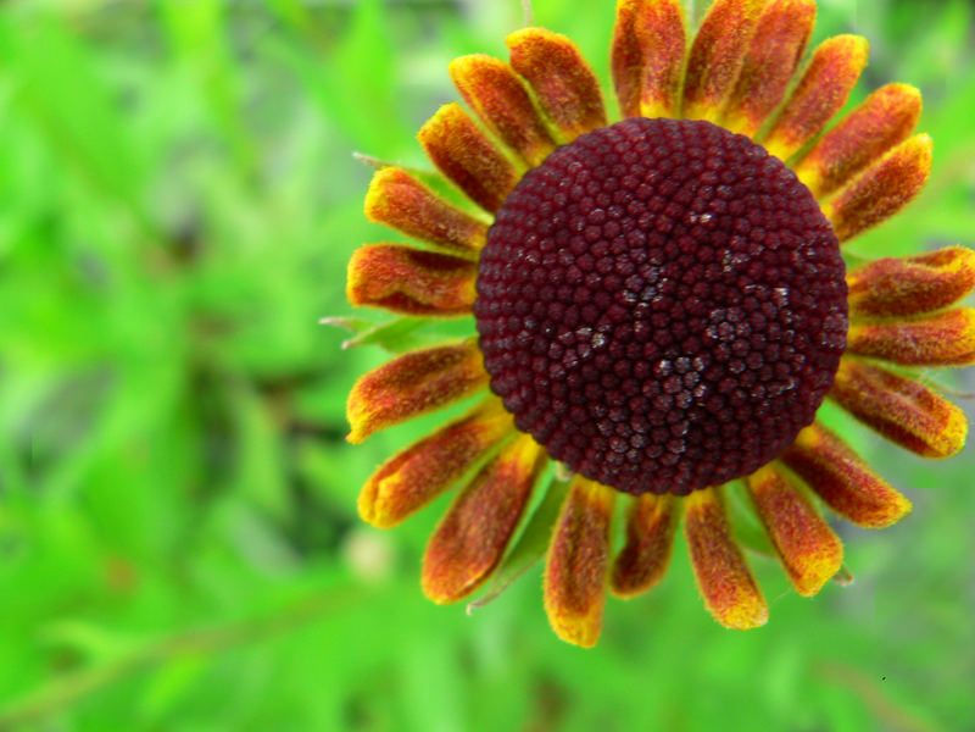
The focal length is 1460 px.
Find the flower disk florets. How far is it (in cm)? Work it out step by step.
Location: (661, 305)
Edges: (584, 137), (737, 473)
Apparent size = sqrt((737 - 584)^2 + (473 - 137)^2) = 369 px
Real size: about 1.7 cm
Distance = focal length * real size / apparent size = 1460 * 1.7 / 369 = 6.7 cm
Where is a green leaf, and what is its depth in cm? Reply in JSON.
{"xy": [527, 544], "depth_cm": 7.5}
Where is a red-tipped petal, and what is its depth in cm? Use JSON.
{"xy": [579, 564], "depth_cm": 7.2}
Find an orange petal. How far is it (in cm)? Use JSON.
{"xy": [480, 523], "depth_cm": 7.3}
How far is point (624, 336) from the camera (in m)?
0.067
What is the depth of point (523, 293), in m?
0.069
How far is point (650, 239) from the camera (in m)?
0.067
